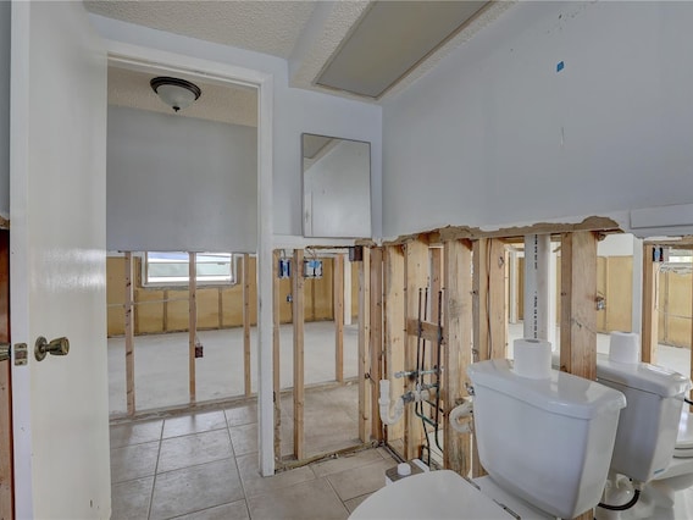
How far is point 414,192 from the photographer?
6.90 ft

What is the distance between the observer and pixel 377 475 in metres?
2.10

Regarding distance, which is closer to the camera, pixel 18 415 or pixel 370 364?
pixel 18 415

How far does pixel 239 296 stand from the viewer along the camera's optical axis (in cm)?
695

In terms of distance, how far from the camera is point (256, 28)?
1836 mm

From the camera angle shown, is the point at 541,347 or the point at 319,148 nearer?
the point at 541,347

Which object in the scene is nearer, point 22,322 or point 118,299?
point 22,322

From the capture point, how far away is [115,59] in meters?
1.84

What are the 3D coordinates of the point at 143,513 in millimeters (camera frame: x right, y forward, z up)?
(-1019, 1857, -1277)

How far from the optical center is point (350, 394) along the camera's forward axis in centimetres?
346

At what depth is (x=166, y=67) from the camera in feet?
6.29

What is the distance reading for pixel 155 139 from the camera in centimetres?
301

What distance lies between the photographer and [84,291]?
149 centimetres

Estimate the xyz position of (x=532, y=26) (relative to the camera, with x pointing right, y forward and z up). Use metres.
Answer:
(0.73, 1.36, 0.91)

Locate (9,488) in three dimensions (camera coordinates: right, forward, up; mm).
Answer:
(-1024, 1141, -697)

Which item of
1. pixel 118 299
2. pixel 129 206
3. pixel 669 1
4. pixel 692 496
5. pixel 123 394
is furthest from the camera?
pixel 118 299

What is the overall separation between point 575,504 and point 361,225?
68.1 inches

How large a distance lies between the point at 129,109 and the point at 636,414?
362 centimetres

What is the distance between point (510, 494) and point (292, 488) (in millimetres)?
1269

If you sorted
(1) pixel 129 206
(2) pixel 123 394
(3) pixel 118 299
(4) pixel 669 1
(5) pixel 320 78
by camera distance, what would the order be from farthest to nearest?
(3) pixel 118 299, (2) pixel 123 394, (1) pixel 129 206, (5) pixel 320 78, (4) pixel 669 1

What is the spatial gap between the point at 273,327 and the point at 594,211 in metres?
1.73

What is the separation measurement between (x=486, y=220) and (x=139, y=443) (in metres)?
2.73

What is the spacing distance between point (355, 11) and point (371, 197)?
3.61ft
